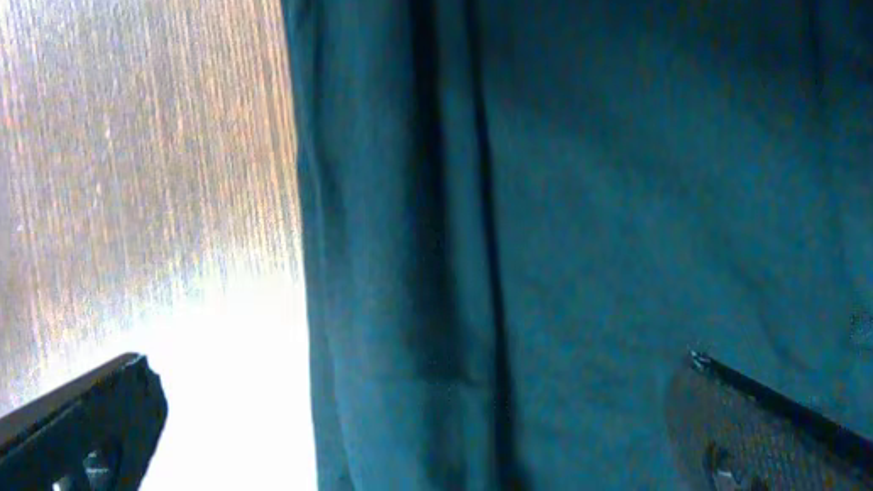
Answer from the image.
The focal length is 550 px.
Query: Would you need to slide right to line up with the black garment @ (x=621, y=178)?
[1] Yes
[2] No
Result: [1]
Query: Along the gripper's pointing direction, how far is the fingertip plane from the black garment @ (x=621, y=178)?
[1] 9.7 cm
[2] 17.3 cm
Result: [1]
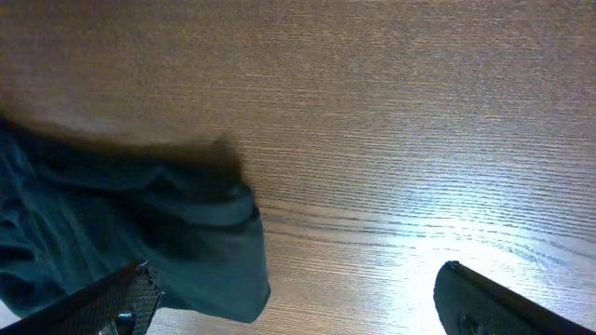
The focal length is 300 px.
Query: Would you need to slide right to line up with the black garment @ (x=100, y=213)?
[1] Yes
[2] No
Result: [2]
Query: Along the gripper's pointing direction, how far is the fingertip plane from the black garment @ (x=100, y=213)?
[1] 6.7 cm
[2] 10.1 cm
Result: [2]
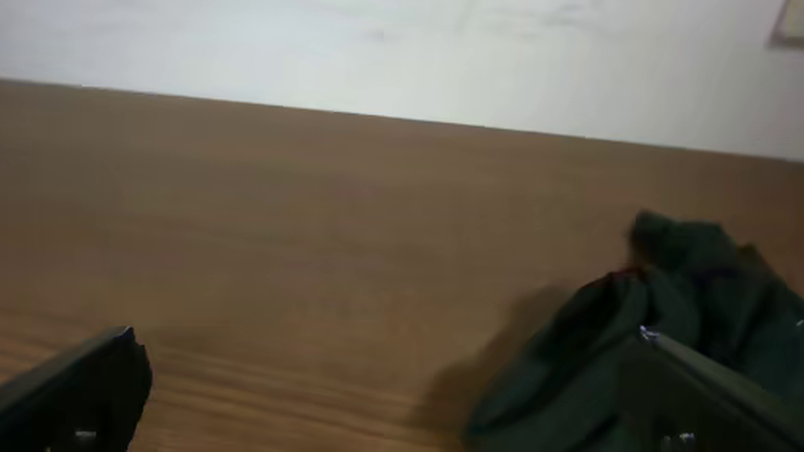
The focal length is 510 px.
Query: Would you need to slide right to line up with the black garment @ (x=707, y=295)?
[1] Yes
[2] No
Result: [1]
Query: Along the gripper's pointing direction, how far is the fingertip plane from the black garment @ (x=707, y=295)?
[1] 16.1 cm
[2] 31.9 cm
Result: [1]
